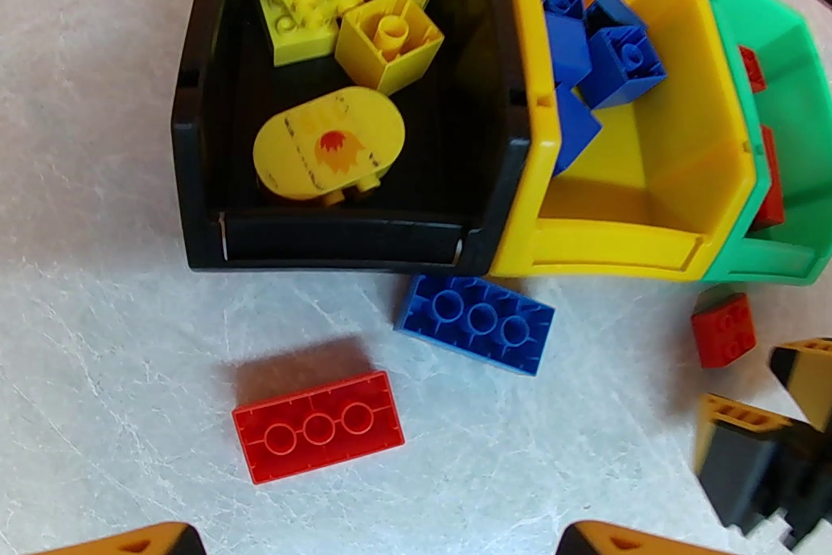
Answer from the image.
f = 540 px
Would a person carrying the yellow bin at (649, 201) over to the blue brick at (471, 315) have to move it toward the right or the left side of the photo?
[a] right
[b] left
b

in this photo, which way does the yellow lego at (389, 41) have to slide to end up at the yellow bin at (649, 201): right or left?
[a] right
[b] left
a

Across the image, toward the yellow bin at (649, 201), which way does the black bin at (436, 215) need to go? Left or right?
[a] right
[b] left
a

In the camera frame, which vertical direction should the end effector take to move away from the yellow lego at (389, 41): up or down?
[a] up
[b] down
b

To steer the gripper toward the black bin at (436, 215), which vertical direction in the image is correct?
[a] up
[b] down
a

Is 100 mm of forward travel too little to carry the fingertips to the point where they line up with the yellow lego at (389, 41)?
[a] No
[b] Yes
b

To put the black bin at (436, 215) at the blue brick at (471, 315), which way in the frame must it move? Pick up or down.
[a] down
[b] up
a

